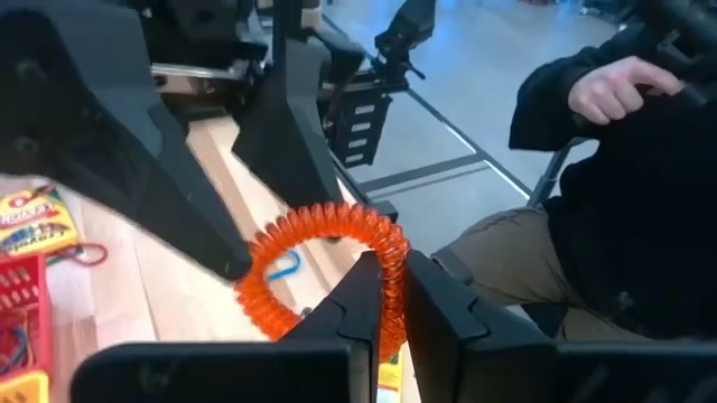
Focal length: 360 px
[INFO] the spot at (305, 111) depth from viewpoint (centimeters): 14.2
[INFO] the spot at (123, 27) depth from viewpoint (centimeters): 9.4
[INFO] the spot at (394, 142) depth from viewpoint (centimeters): 216.2
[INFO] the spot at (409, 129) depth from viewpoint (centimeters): 230.4
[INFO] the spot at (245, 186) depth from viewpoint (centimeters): 49.6
